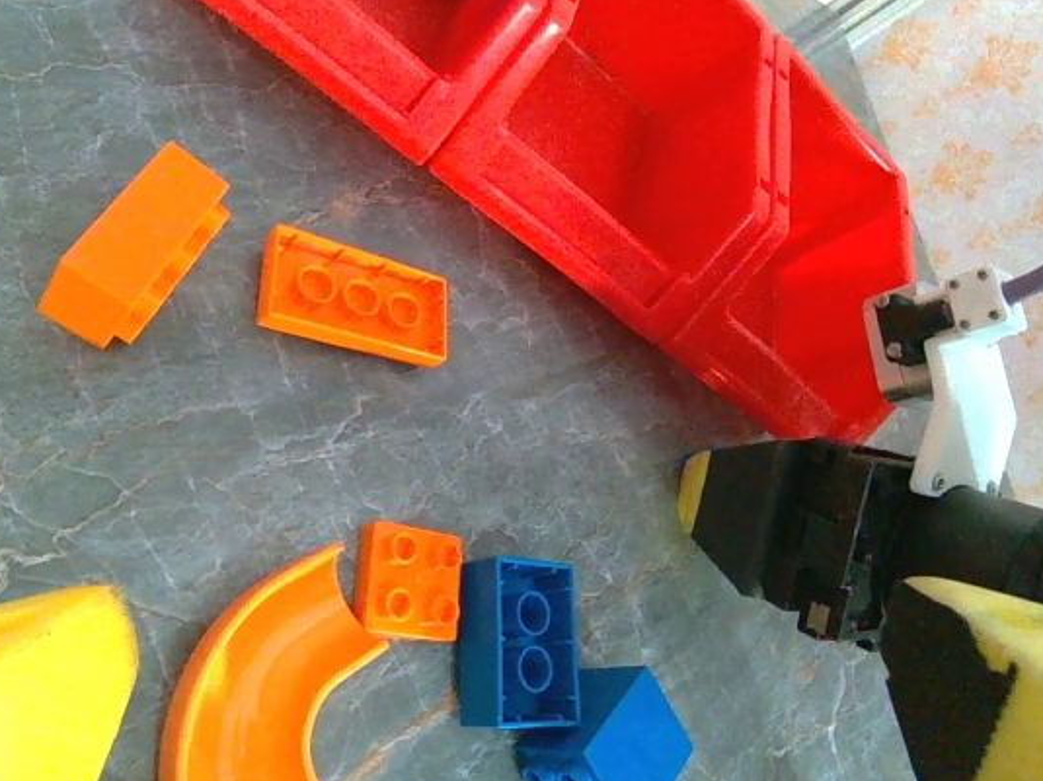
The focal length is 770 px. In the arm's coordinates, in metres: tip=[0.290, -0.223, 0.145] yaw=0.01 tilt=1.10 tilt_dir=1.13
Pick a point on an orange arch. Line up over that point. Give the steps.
Orange arch: at (260, 688)
Spot straight below the gripper: (161, 677)
Error right in the image ≈ 0.022 m
Error up in the image ≈ -0.002 m
Image right, in the arm's axes = (cos(yaw), sin(yaw)) = (cos(0.01), sin(0.01)) = (1.000, 0.010)
Image up, in the arm's axes = (-sin(yaw), cos(yaw)) = (-0.010, 1.000)
Move = error right × image right + error up × image up = 0.022 × (1.000, 0.010) + (-0.002) × (-0.010, 1.000) = (0.022, -0.002) m
New position = tip + move = (0.290, -0.223) + (0.022, -0.002) = (0.312, -0.225) m
Length of the move = √(0.022² + (-0.002)²) = 0.022 m
Lined up before the move (within 0.02 m)? 0.022 ≥ 0.02, so no
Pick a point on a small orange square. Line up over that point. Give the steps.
Small orange square: at (408, 577)
Spot straight below the gripper: (161, 677)
Error right in the image ≈ 0.065 m
Error up in the image ≈ 0.030 m
Image right, in the arm's axes = (cos(yaw), sin(yaw)) = (cos(0.01), sin(0.01)) = (1.000, 0.010)
Image up, in the arm's axes = (-sin(yaw), cos(yaw)) = (-0.010, 1.000)
Move = error right × image right + error up × image up = 0.065 × (1.000, 0.010) + 0.030 × (-0.010, 1.000) = (0.065, 0.031) m
New position = tip + move = (0.290, -0.223) + (0.065, 0.031) = (0.355, -0.192) m
Length of the move = √(0.065² + 0.031²) = 0.072 m
Lined up before the move (within 0.02 m)? 0.072 ≥ 0.02, so no
